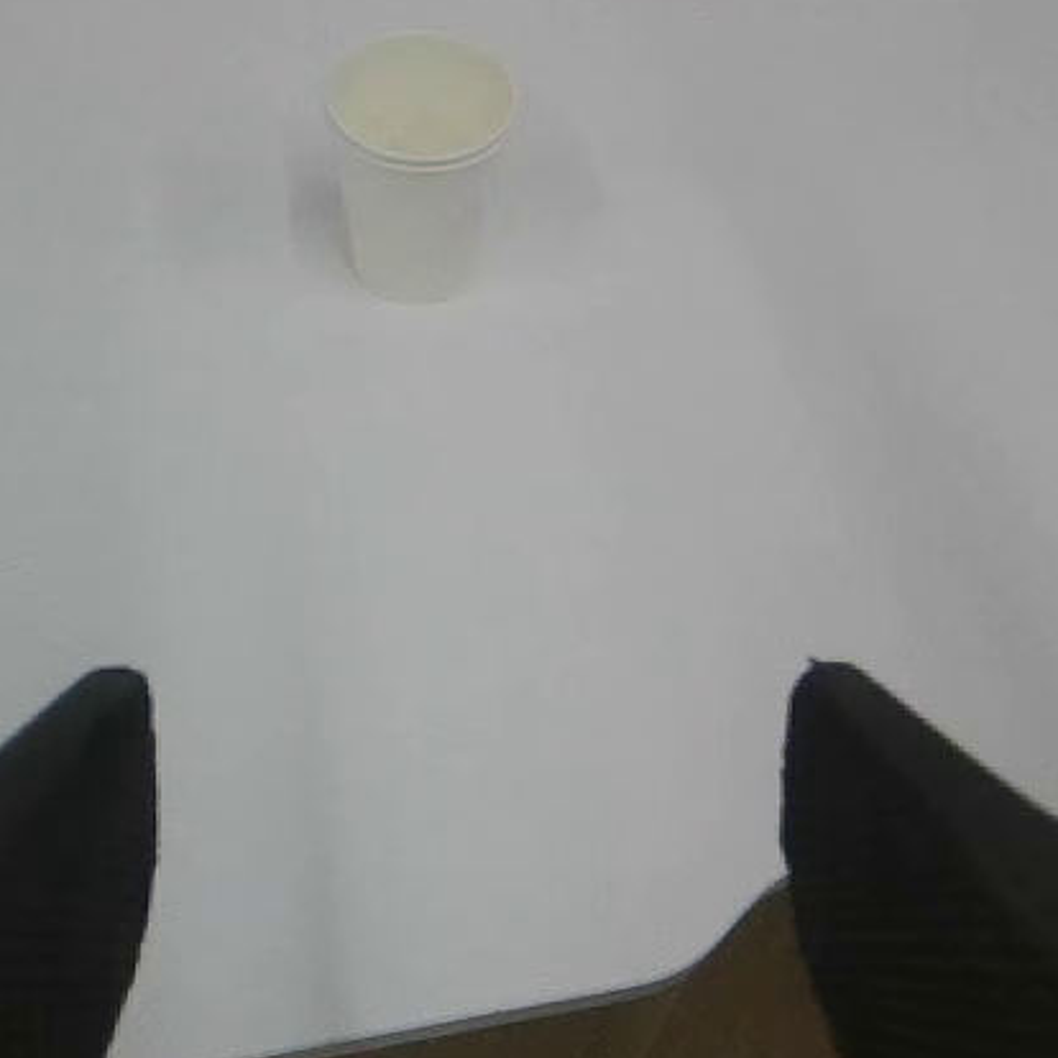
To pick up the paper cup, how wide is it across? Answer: 2.1 inches.
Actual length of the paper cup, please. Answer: 4.1 inches.
